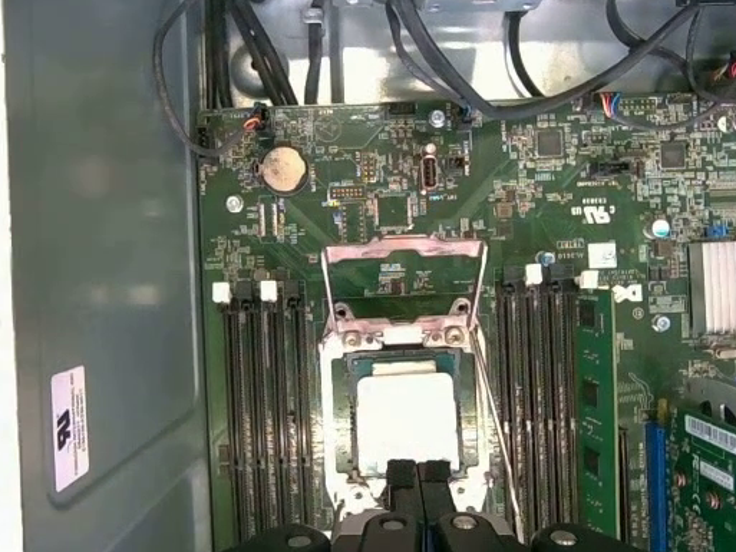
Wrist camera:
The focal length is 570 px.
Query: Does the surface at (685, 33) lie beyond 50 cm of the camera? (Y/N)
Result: N
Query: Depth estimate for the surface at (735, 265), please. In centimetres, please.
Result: roughly 25.0 cm
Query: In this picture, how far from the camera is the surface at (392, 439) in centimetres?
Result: roughly 25.5 cm
